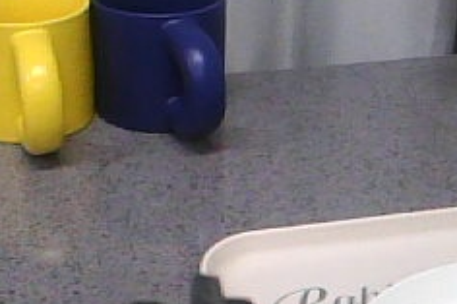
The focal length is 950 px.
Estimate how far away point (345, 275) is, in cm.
46.6
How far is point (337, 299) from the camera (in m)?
0.449
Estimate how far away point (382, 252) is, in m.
0.482
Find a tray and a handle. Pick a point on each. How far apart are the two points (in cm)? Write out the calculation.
Tray: pixel (306, 275), depth ≈ 46.6 cm
Handle: pixel (39, 84), depth ≈ 54.5 cm
Offset across the image ≈ 17.5 cm
Depth offset = 54.5 − 46.6 = 7.9 cm
Total distance = √(offset across the image² + depth offset²) = √(17.5² + 7.9²) = 19.2 cm
